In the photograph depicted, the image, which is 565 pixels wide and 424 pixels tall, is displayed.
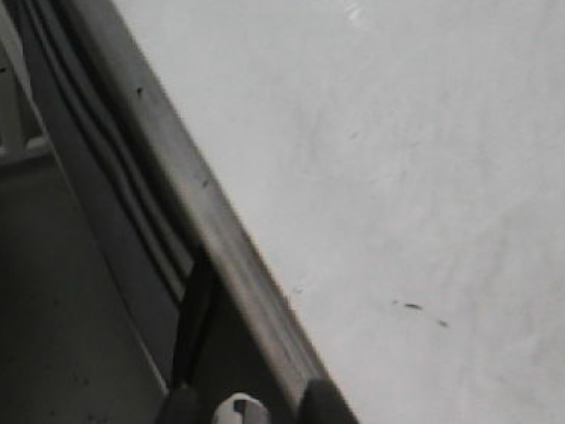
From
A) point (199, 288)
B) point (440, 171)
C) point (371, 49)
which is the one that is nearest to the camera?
point (440, 171)

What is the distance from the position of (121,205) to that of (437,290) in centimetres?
37.3

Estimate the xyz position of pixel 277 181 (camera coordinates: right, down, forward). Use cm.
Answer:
(-0.2, -1.2, 30.6)

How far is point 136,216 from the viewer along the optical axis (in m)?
0.556

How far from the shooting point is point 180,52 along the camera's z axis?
344 millimetres

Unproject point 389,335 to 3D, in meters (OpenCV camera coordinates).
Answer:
(0.039, 0.045, 0.271)

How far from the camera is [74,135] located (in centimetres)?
64.5

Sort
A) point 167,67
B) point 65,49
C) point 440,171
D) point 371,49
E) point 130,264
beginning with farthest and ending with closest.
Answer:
point 130,264 → point 65,49 → point 167,67 → point 371,49 → point 440,171

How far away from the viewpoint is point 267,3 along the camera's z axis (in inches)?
12.66

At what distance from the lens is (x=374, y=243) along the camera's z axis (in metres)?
0.280

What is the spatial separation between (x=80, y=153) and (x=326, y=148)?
40.5 cm

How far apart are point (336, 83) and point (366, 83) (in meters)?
0.013

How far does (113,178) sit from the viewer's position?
581mm

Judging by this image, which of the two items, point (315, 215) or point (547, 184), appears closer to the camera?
point (547, 184)

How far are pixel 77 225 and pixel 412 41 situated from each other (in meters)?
1.061

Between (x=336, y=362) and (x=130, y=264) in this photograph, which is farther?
(x=130, y=264)

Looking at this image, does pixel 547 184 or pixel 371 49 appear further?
pixel 371 49

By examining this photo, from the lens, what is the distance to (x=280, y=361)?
0.287 meters

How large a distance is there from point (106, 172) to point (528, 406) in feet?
1.416

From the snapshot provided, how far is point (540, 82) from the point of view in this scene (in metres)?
0.257

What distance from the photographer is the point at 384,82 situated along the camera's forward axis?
0.942ft

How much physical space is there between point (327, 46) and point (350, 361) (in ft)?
0.413

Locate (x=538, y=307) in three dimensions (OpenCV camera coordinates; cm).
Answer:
(8.4, 3.1, 24.7)
